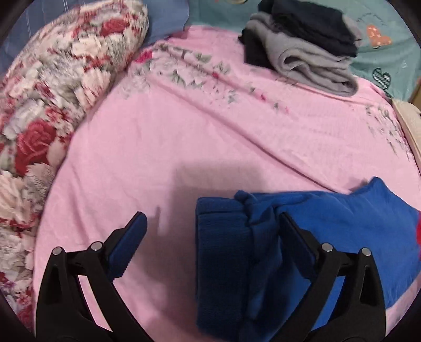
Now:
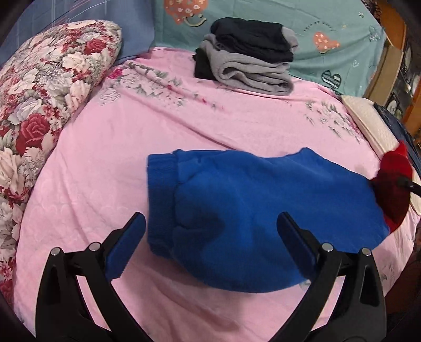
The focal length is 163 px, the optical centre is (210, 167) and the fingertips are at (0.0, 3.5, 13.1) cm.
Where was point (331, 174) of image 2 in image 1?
[395, 216]
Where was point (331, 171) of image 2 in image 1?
[396, 210]
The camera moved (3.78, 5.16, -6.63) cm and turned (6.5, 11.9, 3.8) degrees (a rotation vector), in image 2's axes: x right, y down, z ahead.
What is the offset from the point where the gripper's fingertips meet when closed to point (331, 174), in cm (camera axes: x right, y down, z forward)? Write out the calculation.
Same point in image 1: (395, 216)
Lens distortion: too large to triangulate
Depth ≈ 22.0 cm
Right of the camera ≈ 20.5 cm
Down from the camera ≈ 1.2 cm
From the fingertips = (right, down, depth) - fingertips = (20.5, 1.2, 22.0) - (0.0, 3.5, 13.1) = (20.5, -2.3, 8.9) cm
Would closing now pinch that exact spot? no
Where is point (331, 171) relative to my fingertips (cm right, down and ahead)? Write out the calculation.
Same point in image 1: (396, 210)
Lens distortion: too large to triangulate
Depth ≈ 22.6 cm
Right of the camera ≈ 21.1 cm
Down from the camera ≈ 0.6 cm
From the fingertips = (right, down, depth) - fingertips = (21.1, 0.6, 22.6) - (0.0, 3.5, 13.1) = (21.1, -2.9, 9.5) cm
Would closing now pinch that exact spot? no
